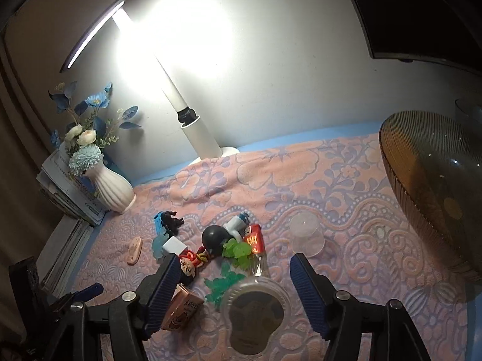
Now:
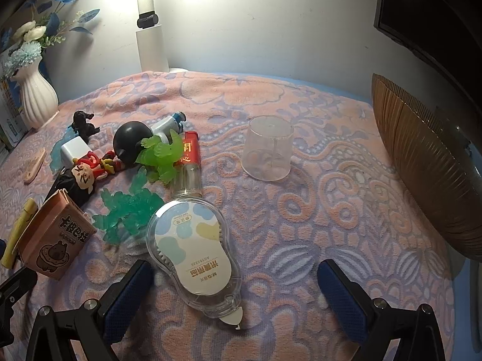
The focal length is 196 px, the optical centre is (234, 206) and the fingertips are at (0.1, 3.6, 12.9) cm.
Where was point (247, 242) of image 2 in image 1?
[296, 300]
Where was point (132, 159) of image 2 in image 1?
[219, 253]
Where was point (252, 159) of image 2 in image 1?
[297, 242]
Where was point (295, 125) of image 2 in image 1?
[329, 195]
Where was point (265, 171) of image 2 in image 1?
[307, 249]
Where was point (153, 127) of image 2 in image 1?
[227, 226]
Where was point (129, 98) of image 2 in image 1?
[200, 192]
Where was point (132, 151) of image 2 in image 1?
[218, 248]
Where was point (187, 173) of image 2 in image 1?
[257, 260]
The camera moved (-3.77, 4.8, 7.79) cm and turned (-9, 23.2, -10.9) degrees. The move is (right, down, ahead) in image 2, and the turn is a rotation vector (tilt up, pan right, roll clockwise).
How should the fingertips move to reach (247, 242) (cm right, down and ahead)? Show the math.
Same point in image 1: (296, 300)
Lens distortion: too large to triangulate
Estimated depth ≈ 11.6 cm
Right of the camera = (x − centre x) × depth ÷ focal length = (247 − 234) × 11.6 ÷ 196 = 0.8 cm
Down from the camera = (y − centre y) × depth ÷ focal length = (242 − 206) × 11.6 ÷ 196 = 2.1 cm
Offset = (right, down, depth) − fingertips = (0.8, 2.1, 11.6) − (0.1, 3.6, 12.9) = (0.7, -1.5, -1.3) cm
Is that point where the fingertips would close? maybe
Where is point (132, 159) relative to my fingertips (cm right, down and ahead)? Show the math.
Same point in image 1: (219, 253)
Lens distortion: too large to triangulate
Estimated depth ≈ 14.4 cm
Right of the camera ≈ -8.5 cm
Down from the camera ≈ -3.9 cm
Offset = (right, down, depth) − fingertips = (-8.5, -3.9, 14.4) − (0.1, 3.6, 12.9) = (-8.6, -7.5, 1.5) cm
Is that point where the fingertips would close? no
